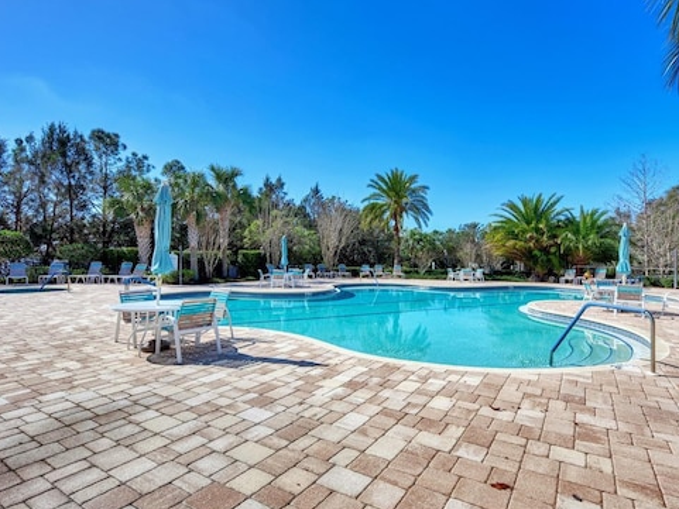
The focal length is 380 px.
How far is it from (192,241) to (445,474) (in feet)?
63.8

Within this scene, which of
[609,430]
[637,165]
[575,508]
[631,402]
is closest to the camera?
[575,508]

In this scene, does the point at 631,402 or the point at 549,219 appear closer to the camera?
the point at 631,402

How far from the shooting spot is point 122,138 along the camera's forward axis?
29377 mm

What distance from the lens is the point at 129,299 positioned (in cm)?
637

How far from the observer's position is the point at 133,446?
286 centimetres

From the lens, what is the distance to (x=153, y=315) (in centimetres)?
702

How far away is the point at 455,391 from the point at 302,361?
2048mm

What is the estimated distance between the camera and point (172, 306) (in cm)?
531

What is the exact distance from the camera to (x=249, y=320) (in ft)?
33.7

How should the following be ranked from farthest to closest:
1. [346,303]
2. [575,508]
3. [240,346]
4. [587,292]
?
[346,303]
[587,292]
[240,346]
[575,508]

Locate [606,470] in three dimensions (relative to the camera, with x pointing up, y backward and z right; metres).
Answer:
(-1.39, -2.36, 1.73)

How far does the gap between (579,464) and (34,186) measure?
1264 inches

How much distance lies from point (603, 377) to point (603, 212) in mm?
22226

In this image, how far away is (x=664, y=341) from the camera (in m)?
5.90

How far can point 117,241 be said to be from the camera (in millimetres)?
29102

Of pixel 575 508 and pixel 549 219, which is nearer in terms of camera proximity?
pixel 575 508

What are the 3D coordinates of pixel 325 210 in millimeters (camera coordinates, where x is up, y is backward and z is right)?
(3057, -26697, -864)

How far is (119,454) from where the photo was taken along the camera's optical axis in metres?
2.74

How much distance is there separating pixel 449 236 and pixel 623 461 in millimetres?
29215

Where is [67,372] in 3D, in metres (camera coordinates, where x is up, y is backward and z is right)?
(-1.37, -4.71, -3.14)

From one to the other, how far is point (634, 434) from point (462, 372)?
1.83 m

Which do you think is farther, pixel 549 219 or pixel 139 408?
pixel 549 219
